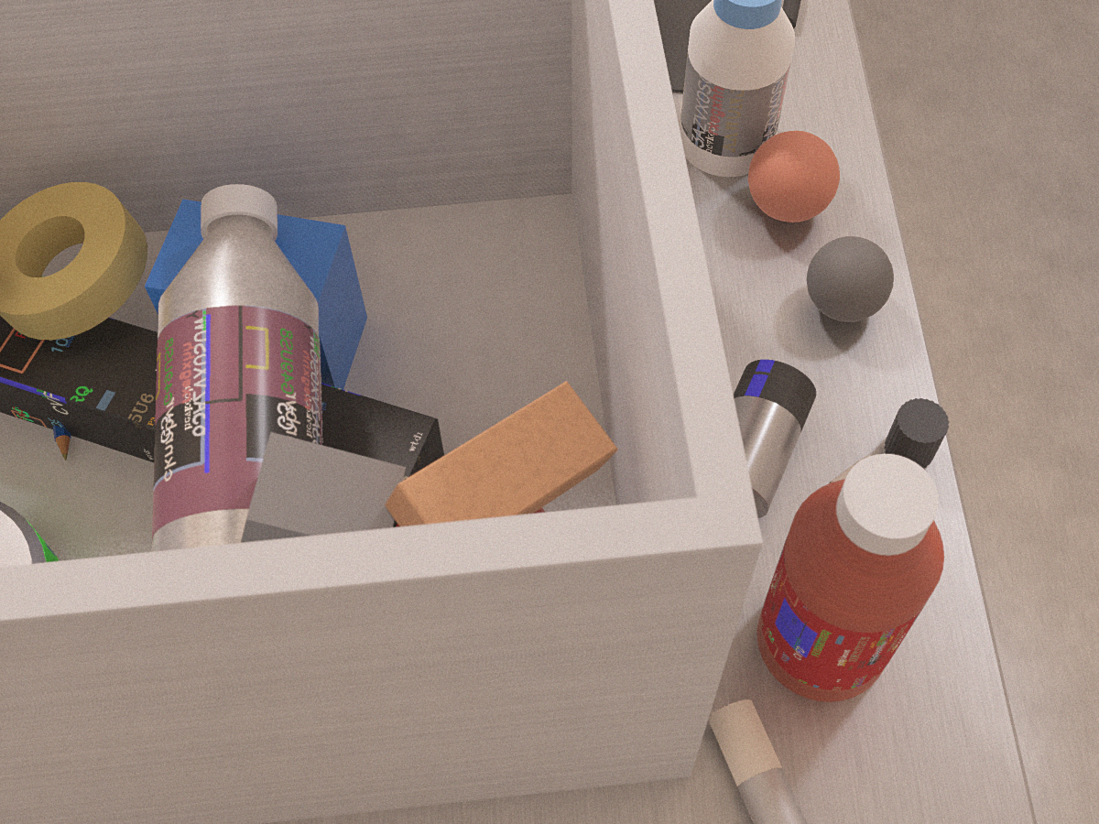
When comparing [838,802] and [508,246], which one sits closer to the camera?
[838,802]

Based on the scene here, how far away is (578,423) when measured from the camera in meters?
0.439

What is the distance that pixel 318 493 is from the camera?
0.422 metres

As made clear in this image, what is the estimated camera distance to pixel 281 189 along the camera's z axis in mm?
620

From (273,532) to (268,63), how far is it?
229mm

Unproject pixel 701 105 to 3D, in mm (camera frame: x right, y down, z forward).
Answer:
(72, -144, 619)

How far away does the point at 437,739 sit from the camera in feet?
1.408

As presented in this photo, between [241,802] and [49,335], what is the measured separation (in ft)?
0.697

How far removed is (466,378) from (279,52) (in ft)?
0.526

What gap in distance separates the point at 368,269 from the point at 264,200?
10.4cm

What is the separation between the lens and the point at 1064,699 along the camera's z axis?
1.396 m

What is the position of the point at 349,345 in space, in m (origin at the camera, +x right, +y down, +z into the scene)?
(-0.089, -0.030, 0.589)

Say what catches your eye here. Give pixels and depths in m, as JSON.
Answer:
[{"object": "block", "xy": [318, 492], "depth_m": 0.423}, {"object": "battery", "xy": [771, 422], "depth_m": 0.547}]

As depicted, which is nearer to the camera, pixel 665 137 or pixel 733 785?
pixel 665 137

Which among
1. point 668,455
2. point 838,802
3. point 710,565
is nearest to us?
point 710,565

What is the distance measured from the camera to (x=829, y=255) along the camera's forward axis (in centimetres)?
58.6

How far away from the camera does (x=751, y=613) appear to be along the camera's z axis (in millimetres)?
540

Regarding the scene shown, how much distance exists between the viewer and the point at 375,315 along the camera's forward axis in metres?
0.612
